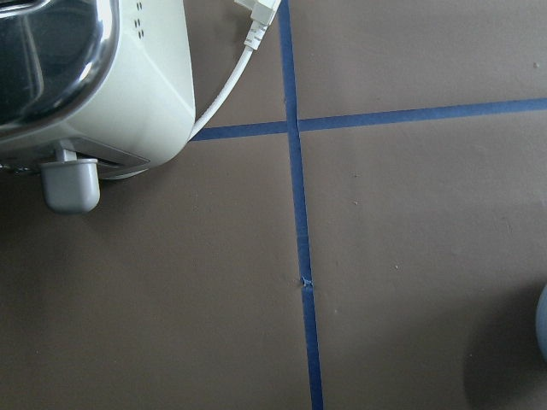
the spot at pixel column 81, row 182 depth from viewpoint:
194 mm.
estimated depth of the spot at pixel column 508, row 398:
334 mm.
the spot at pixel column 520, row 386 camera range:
334 mm.
